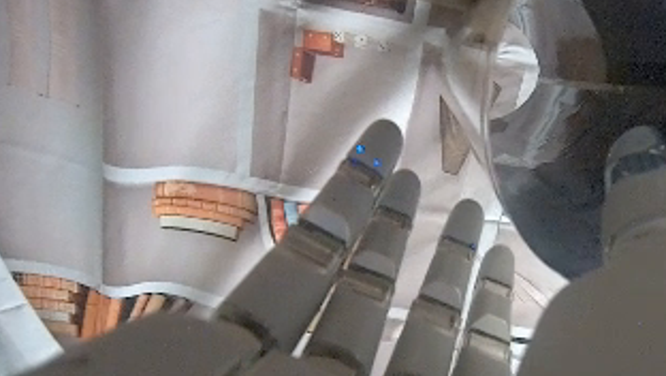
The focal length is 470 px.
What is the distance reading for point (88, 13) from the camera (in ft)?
2.161

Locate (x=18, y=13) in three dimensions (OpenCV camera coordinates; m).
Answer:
(-0.324, -0.164, 0.676)

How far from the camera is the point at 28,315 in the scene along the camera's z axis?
723 millimetres

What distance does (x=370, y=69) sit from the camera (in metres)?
0.623

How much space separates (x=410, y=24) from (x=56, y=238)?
52.1 centimetres

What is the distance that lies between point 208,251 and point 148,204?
0.284 ft

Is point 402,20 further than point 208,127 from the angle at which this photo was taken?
No

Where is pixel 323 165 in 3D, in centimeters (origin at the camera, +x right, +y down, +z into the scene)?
(-0.6, -2.4, 65.9)

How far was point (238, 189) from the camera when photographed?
68.8 cm

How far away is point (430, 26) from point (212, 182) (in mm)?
332

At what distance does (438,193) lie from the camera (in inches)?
25.35

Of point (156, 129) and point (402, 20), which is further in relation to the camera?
point (156, 129)

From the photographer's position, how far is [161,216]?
71.0cm

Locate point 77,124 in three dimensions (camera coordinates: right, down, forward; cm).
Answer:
(-28.6, -5.9, 69.2)

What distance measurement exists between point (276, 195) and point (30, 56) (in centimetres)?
28.9

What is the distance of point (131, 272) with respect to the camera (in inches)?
29.04

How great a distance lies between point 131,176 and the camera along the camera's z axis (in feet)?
2.285

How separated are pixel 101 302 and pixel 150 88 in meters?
0.291

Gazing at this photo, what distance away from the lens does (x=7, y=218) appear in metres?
0.734

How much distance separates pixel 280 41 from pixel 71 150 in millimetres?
283
